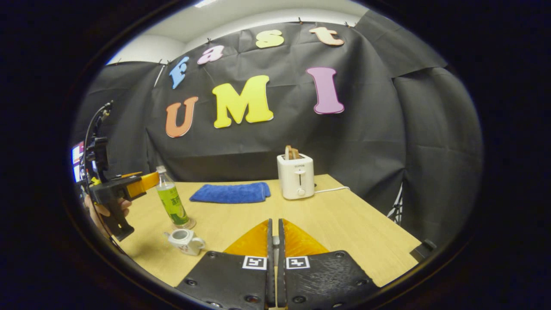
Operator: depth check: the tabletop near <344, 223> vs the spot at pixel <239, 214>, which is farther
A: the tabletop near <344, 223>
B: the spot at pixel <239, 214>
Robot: B
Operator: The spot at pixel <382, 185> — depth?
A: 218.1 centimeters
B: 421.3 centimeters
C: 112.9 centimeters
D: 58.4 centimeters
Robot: D
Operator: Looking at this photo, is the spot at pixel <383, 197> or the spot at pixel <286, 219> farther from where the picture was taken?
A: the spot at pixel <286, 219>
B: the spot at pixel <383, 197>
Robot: B
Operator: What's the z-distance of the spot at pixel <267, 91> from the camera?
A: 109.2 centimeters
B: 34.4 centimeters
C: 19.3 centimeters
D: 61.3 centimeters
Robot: D
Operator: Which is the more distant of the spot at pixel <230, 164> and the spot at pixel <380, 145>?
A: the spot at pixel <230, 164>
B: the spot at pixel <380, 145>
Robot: A
